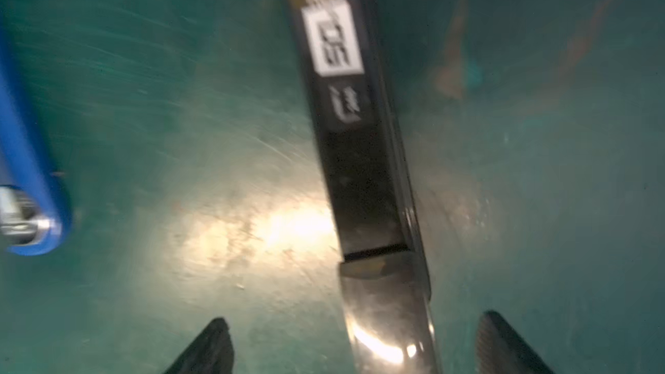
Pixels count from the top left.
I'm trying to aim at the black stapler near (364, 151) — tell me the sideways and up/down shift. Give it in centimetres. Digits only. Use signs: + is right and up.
(+0.6, +3.5)

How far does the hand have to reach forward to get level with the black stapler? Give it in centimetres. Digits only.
3.3

